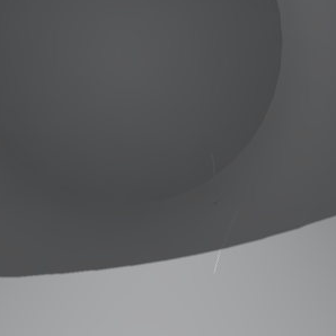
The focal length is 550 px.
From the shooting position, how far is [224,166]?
0.455 feet

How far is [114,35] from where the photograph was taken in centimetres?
12.9

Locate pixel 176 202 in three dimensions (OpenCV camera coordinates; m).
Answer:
(0.002, 0.009, 0.136)

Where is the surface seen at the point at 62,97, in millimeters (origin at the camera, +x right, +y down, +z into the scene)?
(-25, -17, 133)

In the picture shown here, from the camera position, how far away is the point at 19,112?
0.134 meters

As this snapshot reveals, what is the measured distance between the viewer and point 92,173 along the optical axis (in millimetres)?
139

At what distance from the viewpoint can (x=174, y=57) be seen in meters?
0.131

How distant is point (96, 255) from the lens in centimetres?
11.2

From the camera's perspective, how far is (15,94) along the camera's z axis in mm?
133

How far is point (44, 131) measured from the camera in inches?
5.33

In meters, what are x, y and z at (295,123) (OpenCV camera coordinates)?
(0.026, -0.009, 0.110)

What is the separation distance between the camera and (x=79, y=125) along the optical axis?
5.32 inches
